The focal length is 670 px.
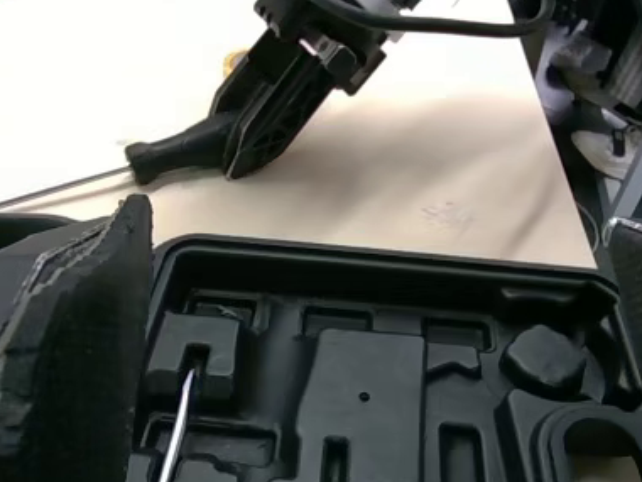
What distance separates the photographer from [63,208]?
350mm

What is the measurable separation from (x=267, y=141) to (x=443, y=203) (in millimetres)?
101

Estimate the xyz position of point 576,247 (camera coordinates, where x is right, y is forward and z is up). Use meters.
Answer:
(0.133, 0.342, -0.004)

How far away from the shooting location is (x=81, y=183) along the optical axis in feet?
1.20

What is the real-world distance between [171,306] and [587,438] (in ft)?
0.52

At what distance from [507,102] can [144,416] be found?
0.35 m

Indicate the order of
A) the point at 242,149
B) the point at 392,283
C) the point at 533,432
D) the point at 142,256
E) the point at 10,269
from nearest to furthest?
the point at 10,269, the point at 142,256, the point at 533,432, the point at 392,283, the point at 242,149

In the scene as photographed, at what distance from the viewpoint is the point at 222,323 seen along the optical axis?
0.25 metres

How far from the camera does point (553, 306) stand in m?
0.26

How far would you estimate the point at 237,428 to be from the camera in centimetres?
22.7

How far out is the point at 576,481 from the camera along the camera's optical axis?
22.5cm

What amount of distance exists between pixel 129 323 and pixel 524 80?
0.47 m

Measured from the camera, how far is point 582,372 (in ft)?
0.80

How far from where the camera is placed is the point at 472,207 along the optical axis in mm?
364

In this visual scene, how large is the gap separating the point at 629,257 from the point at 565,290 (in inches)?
6.98

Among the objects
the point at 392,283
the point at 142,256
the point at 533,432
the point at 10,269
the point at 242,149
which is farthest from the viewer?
the point at 242,149

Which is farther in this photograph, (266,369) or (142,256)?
(266,369)

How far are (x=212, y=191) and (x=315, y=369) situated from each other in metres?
0.15

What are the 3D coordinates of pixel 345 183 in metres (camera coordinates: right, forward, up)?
(0.014, 0.374, 0.032)

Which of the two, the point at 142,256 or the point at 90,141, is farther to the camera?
the point at 90,141

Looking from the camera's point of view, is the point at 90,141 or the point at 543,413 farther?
the point at 90,141

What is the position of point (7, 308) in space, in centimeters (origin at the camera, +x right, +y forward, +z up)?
(-3.0, 6.4, -0.7)

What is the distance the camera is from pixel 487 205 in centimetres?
36.7
